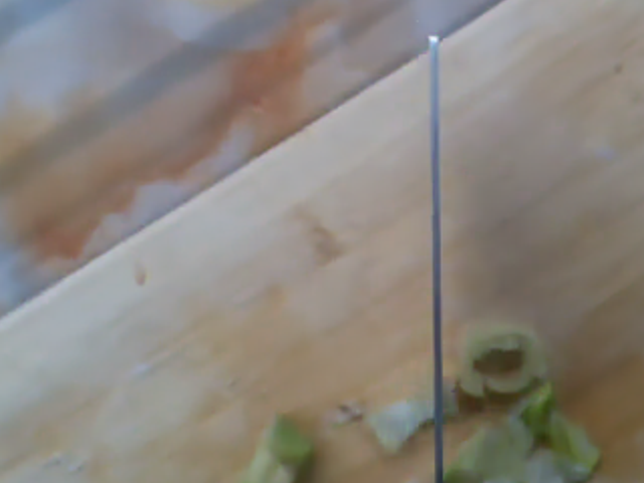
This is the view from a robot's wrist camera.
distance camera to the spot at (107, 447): 11.3 in
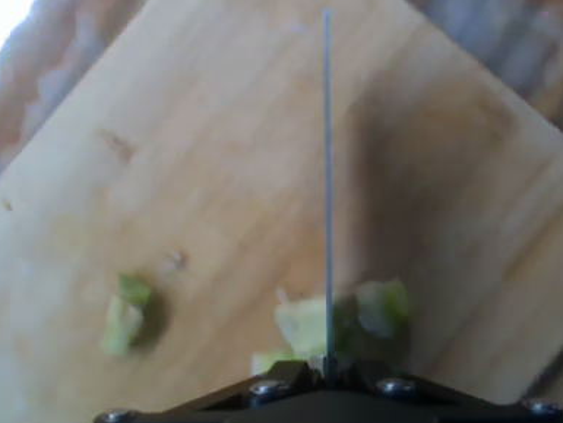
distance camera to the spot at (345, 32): 11.3 in
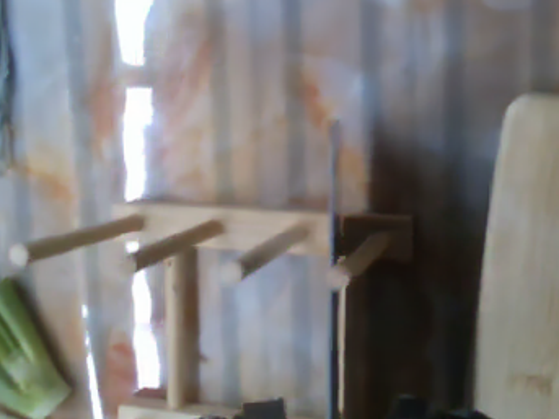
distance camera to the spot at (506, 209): 12.8 in
